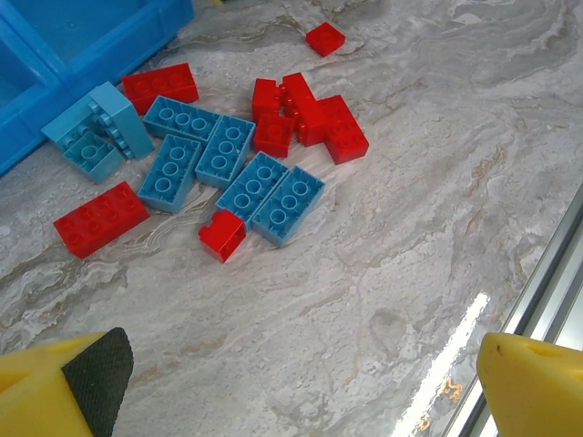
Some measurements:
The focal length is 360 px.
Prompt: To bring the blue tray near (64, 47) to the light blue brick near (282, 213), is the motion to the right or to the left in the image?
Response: right

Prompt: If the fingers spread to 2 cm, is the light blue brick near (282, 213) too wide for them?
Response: yes

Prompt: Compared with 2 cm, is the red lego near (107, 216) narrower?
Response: no

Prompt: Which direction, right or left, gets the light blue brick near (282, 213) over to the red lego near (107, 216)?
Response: left

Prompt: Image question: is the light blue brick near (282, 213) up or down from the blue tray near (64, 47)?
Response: down

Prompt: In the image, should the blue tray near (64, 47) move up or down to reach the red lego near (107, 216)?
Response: down

